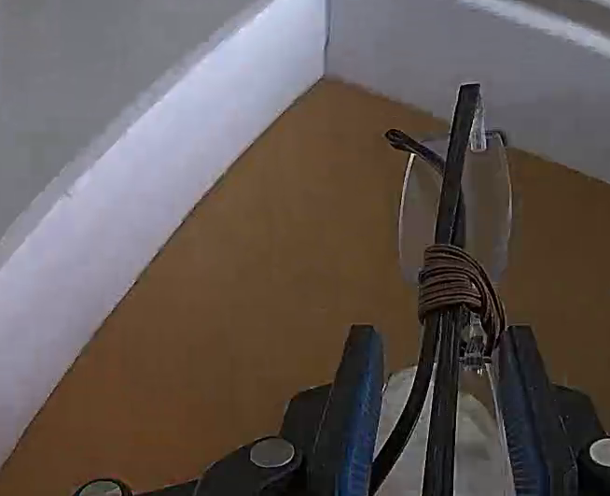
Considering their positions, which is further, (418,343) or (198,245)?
(198,245)

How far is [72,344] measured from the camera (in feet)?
0.94

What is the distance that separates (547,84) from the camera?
30.8 cm

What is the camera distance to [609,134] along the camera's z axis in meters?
0.31

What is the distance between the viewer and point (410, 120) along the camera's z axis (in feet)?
1.22

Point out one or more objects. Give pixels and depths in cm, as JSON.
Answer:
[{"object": "white-walled container", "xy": [542, 35], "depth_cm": 28.8}]

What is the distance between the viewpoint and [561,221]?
0.32 meters

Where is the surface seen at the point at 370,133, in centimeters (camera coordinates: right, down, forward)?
(4.2, -7.5, 36.9)

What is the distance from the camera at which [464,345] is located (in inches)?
4.69

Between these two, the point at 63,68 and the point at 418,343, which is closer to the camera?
the point at 418,343

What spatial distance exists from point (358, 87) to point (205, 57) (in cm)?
13.9

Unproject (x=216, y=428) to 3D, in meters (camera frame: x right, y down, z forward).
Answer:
(-0.045, 0.087, 0.269)

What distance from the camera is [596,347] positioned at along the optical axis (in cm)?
27.5

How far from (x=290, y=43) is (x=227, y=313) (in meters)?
0.17

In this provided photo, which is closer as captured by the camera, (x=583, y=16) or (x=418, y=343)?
(x=418, y=343)

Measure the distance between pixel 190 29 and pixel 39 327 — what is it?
1.43 meters

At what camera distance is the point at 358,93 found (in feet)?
1.28

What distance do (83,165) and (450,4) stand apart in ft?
0.72
